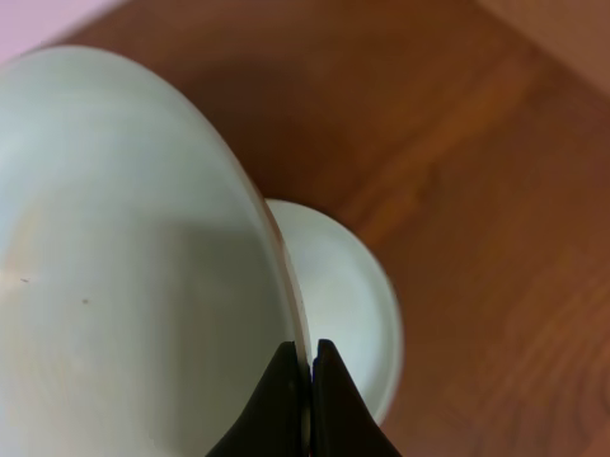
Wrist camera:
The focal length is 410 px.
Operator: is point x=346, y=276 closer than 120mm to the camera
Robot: no
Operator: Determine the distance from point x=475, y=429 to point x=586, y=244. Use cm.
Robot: 14.9cm
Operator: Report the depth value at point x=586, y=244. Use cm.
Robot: 28.7cm
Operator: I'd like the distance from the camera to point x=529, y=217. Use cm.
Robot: 29.7cm
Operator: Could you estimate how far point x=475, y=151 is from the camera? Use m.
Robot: 0.317m
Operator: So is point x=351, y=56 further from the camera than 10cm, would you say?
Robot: yes
